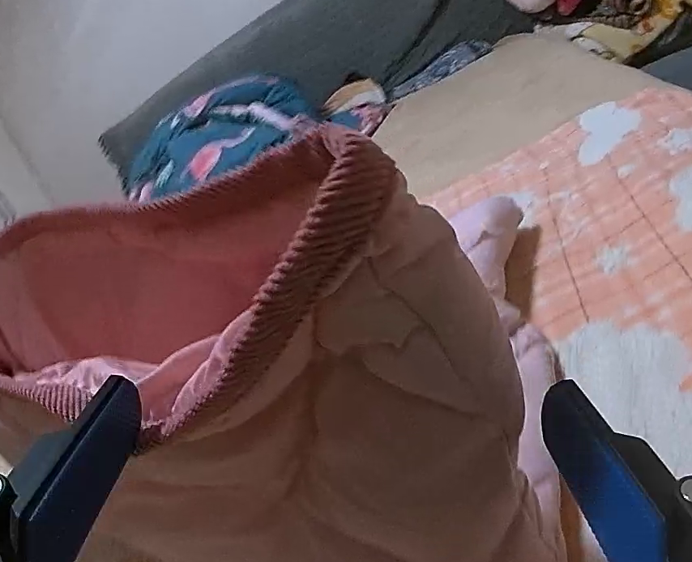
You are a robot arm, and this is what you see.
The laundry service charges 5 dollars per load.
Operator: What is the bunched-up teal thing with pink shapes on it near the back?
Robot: It is a crumpled piece of patterned fabric.
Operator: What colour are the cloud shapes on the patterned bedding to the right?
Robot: White
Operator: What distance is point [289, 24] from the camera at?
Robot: roughly 6.4ft
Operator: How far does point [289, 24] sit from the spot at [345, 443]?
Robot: roughly 7.1ft
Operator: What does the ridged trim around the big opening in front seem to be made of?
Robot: Ribbed fabric, like corduroy
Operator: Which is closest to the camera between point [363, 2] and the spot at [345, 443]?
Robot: the spot at [345, 443]
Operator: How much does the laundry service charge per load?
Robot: 5 dollars
